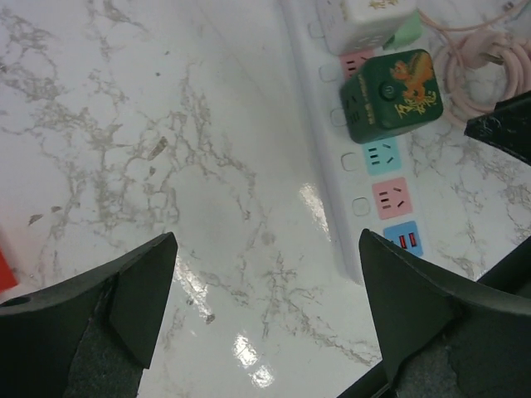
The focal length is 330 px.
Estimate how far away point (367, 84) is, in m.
0.242
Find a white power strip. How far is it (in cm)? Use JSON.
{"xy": [380, 207], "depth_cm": 29.9}
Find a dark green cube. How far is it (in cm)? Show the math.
Position in the image: (392, 97)
Edges: (343, 106), (436, 83)
Size in pixels = √((436 − 343)² + (106 − 83)²) = 96 px
Real size ≈ 7.4 cm
Depth = focal length × real size ÷ size in pixels = 330 × 7.4 ÷ 96 = 25.4 cm
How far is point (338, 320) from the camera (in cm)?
32.2
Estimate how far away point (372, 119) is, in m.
0.246
